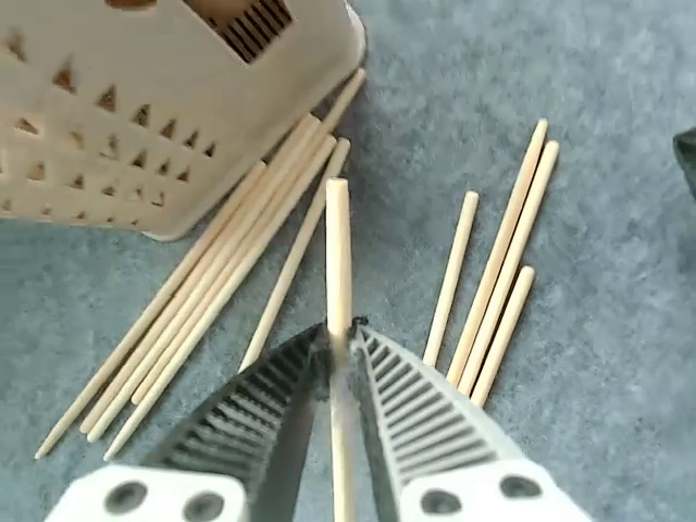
Which is at a greater distance from the camera, pixel (494,456) or the basket near (164,98)?
(A) the basket near (164,98) (B) pixel (494,456)
(A)
Determine whether pixel (273,46) is positioned farther from the camera than pixel (15,309).
(A) No (B) Yes
(A)
i need the depth for pixel (98,264)
(A) 0.254 metres (B) 1.033 metres (C) 0.512 metres
(A)
Pixel (273,37) — depth?
(A) 0.171 metres (B) 0.085 metres
(A)
Estimate the camera's range to pixel (559,501).
(A) 0.281 metres (B) 0.142 metres (C) 0.036 metres (D) 0.072 metres
(D)
Find the depth of pixel (665,210).
(A) 0.062 metres (B) 0.199 metres (C) 0.111 metres
(B)
Please estimate how far pixel (665,210) lies from the basket near (164,98).
(A) 0.384 metres (B) 0.193 metres
(B)
